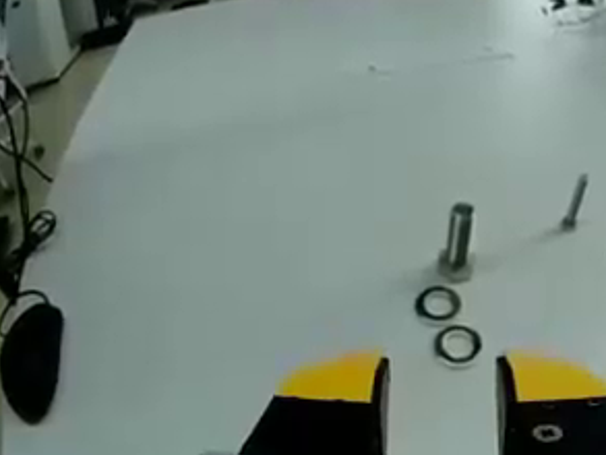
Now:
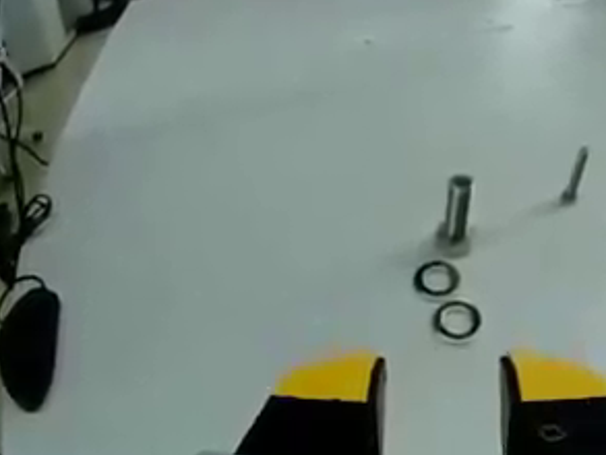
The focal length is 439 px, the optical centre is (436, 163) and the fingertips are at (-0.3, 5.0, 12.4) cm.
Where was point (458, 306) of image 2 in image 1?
[460, 330]
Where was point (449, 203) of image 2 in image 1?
[451, 231]
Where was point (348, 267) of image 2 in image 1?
[350, 291]
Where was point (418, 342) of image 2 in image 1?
[420, 365]
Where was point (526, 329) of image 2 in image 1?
[525, 345]
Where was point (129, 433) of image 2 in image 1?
[130, 444]
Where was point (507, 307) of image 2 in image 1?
[508, 330]
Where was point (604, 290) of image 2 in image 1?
[604, 314]
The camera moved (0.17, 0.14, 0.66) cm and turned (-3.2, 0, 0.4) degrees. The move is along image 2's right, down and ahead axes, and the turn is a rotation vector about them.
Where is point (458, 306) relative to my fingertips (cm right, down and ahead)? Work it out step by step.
In image 1: (460, 330)
Lens distortion: small
Corrected for the turn = (460, 330) rotated by (3.2, 0, -0.4) degrees = (461, 302)
Shift in y = 302 − 306 = -4 px, too small to triangulate
Depth ≈ 31.7 cm
Right of the camera ≈ 1.7 cm
Down from the camera ≈ 10.7 cm
From the fingertips = (right, down, depth) − fingertips = (1.7, 10.7, 31.7) − (-0.3, 5.0, 12.4) = (2.0, 5.7, 19.3) cm
If I closed now, would that point be between the fingertips? no
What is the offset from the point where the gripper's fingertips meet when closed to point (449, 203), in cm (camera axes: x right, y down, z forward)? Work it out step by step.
In image 1: (451, 231)
Lens distortion: small
Corrected for the turn = (451, 231) rotated by (3.2, 0, -0.4) degrees = (451, 206)
Shift in y = 206 − 203 = 3 px, too small to triangulate
Depth ≈ 33.0 cm
Right of the camera = (x − centre x) × depth / focal length = (449 − 436) × 33.0 / 439 = 1.0 cm
Down from the camera = (y − centre y) × depth / focal length = (203 − 163) × 33.0 / 439 = 3.0 cm
From the fingertips = (right, down, depth) − fingertips = (1.0, 3.0, 33.0) − (-0.3, 5.0, 12.4) = (1.3, -2.0, 20.6) cm
If I closed now, would that point be between the fingertips? no
